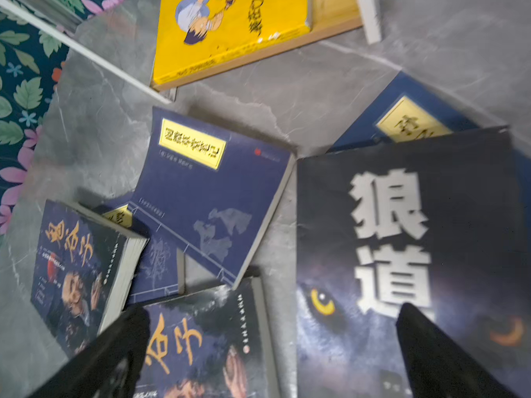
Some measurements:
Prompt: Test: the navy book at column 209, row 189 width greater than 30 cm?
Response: no

